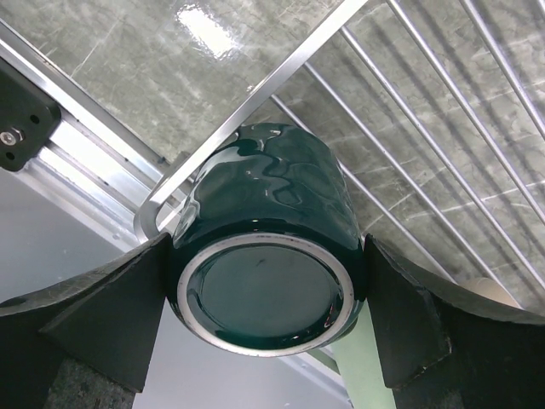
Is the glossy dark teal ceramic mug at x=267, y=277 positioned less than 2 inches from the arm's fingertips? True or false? True
